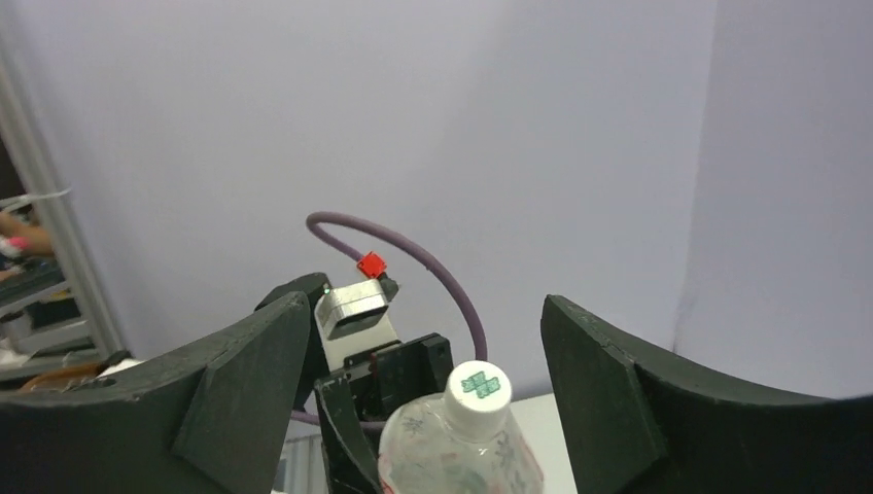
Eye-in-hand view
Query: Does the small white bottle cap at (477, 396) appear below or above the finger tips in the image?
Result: Below.
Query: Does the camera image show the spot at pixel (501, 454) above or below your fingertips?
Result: Below.
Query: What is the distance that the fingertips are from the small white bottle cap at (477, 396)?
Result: About 7.9 centimetres.
